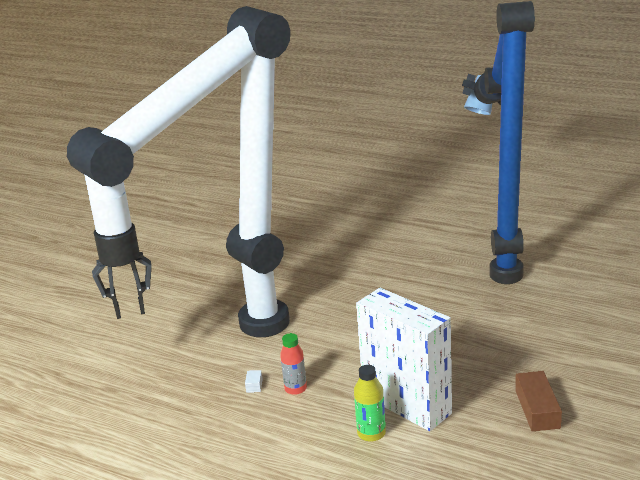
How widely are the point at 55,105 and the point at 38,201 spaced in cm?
82.0

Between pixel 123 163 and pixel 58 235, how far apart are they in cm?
94.5

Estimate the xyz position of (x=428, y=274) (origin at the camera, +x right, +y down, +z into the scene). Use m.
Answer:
(0.253, 0.080, 2.182)

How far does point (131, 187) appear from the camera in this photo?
2738mm

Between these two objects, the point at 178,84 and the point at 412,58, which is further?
the point at 412,58

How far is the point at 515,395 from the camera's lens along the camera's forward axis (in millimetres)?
1775

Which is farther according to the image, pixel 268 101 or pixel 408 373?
pixel 268 101

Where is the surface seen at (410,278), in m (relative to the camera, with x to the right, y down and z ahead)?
(0.210, 0.089, 2.173)

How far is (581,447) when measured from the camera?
64.48 inches

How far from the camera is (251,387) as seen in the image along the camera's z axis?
1842 mm

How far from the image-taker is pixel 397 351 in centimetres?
167.8

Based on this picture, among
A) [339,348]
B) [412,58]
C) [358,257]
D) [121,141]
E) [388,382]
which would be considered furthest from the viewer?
[412,58]

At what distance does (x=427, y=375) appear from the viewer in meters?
1.645

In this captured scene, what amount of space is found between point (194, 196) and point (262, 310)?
29.24 inches

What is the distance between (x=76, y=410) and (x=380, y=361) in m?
0.613

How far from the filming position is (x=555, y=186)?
8.283 feet

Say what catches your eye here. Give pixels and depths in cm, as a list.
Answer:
- bottle (369,405): 165.5 cm

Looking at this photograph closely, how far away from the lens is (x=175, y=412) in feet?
5.946
